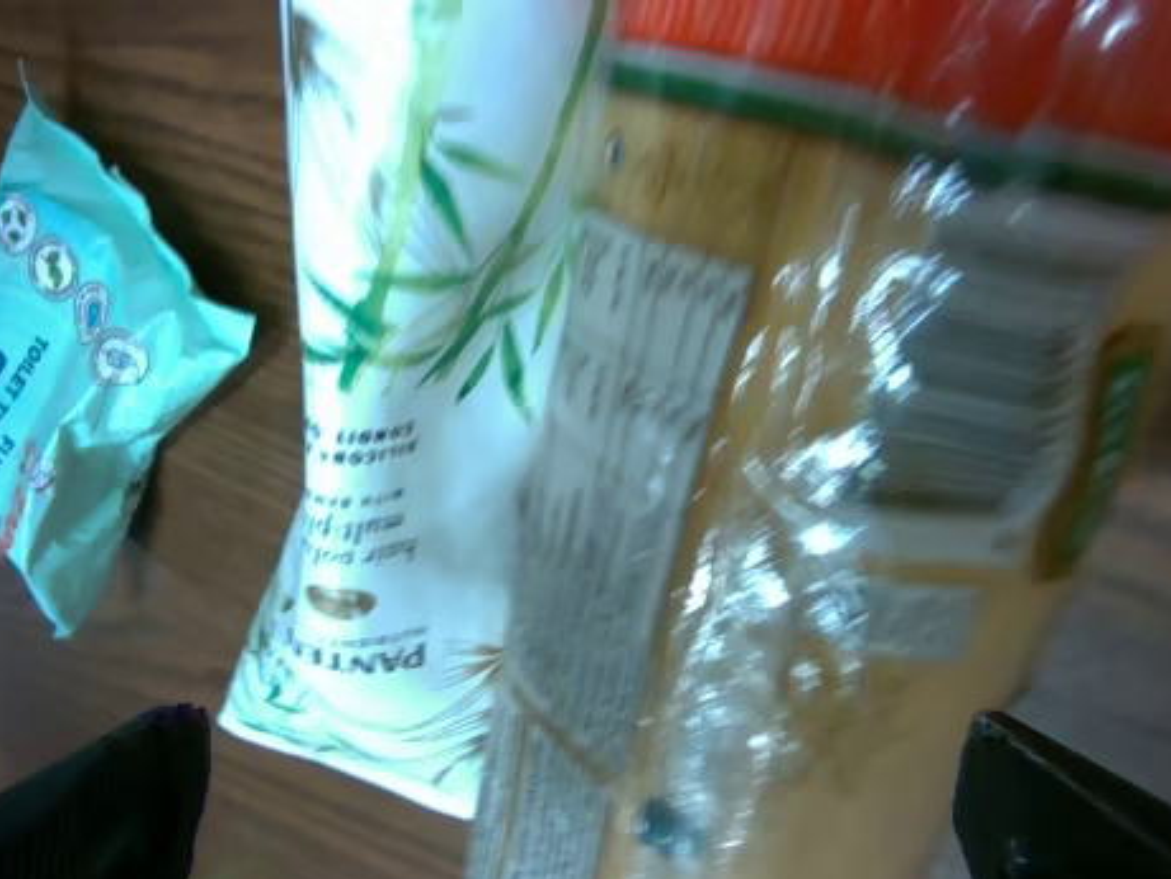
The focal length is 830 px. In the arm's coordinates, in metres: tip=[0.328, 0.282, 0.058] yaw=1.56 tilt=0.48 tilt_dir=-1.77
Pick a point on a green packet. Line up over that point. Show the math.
Green packet: at (102, 346)
Spot straight below the gripper: (666, 637)
Offset right in the picture ≈ -0.143 m
Offset up in the picture ≈ 0.024 m
Picture right, in the arm's axes = (cos(yaw), sin(yaw)) = (cos(1.56), sin(1.56)) = (0.011, 1.000)
Picture up, in the arm's axes = (-sin(yaw), cos(yaw)) = (-1.000, 0.011)
Move = offset right × picture right + offset up × picture up = -0.143 × (0.011, 1.000) + 0.024 × (-1.000, 0.011) = (-0.026, -0.143) m
Target = tip + move = (0.328, 0.282) + (-0.026, -0.143) = (0.302, 0.139) m
Length of the move = √((-0.026)² + (-0.143)²) = 0.145 m
Lined up before moving (within 0.02 m)? 0.145 ≥ 0.02, so no
